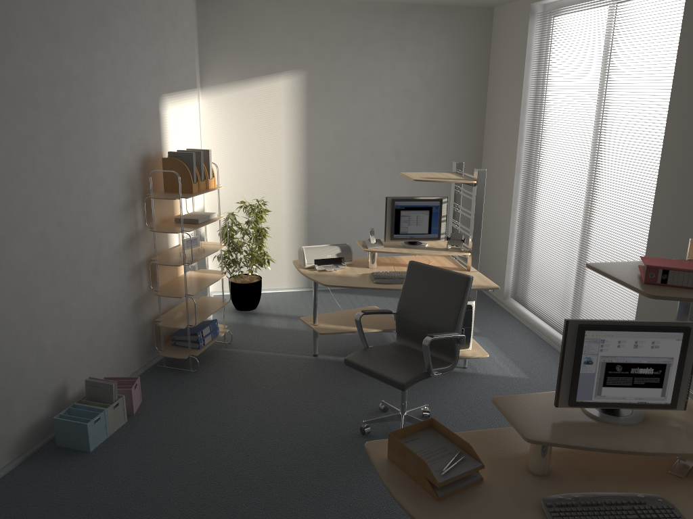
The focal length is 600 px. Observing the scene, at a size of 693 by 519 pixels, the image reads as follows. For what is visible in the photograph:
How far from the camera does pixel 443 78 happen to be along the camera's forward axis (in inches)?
248

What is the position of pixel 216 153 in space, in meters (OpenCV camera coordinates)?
(-1.32, -1.07, 6.08)

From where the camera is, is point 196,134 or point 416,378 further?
point 196,134

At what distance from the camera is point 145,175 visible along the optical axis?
178 inches

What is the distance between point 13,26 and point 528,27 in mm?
4254

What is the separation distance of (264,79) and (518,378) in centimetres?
371

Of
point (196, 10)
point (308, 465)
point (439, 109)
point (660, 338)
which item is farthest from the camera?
point (439, 109)

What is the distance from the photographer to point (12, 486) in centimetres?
333

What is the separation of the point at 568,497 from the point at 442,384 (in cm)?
242

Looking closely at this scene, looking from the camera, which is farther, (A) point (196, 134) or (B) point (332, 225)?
(B) point (332, 225)

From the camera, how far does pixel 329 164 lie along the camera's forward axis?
633 centimetres

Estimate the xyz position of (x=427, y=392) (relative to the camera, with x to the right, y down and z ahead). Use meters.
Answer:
(0.60, 0.98, 4.44)

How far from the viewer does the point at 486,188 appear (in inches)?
259

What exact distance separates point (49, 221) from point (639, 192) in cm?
390

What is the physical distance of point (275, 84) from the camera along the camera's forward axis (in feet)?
19.7

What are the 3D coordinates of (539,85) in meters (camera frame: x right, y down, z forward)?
(1.82, -1.64, 5.64)

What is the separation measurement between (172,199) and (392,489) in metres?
2.82

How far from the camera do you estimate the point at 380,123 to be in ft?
20.7

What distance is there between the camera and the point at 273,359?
494 centimetres

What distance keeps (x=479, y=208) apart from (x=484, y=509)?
300 centimetres

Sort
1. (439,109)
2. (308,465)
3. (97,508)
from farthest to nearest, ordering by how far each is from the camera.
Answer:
(439,109), (308,465), (97,508)

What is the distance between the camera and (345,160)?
20.8 ft
